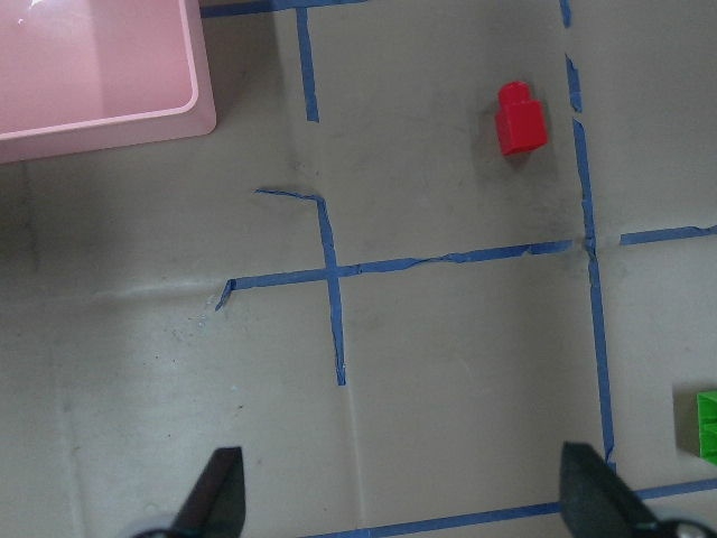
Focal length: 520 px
In camera coordinates, the red block at (x=521, y=118) has a depth of 0.44m.
In camera coordinates, the spot at pixel (x=425, y=328) has a depth of 0.47m.
In camera coordinates, the spot at pixel (x=695, y=176) has a depth of 0.48m.
In camera coordinates, the spot at pixel (x=553, y=175) has a depth of 0.47m.
